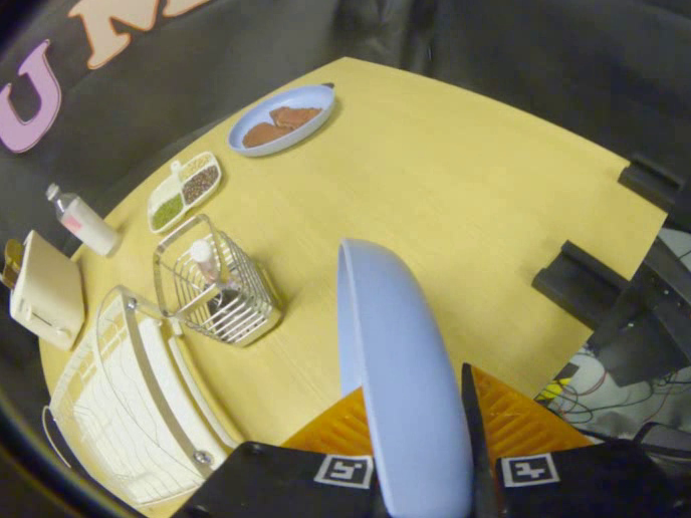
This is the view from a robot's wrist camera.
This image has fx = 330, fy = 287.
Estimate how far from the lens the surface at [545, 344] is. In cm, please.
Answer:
25.7
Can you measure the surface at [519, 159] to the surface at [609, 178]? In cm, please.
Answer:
12.7
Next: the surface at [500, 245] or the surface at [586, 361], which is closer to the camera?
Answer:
surface at [500, 245]
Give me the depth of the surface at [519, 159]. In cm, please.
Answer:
36.6
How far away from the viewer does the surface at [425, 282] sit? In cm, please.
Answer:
32.9
